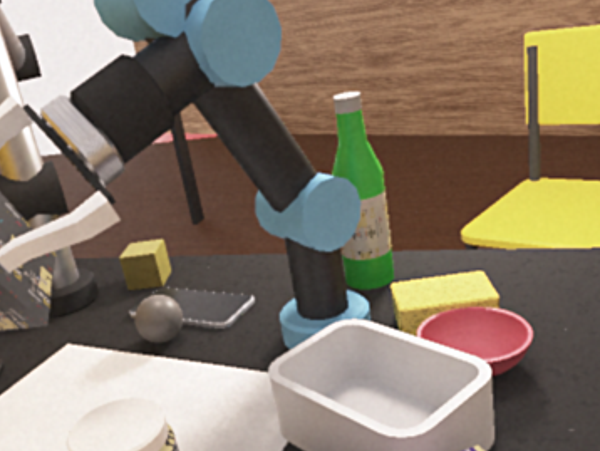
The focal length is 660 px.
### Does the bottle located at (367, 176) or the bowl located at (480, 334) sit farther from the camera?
The bottle.

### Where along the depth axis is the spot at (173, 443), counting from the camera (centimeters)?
43.6 centimeters.

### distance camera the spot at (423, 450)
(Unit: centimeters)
46.4 centimeters.

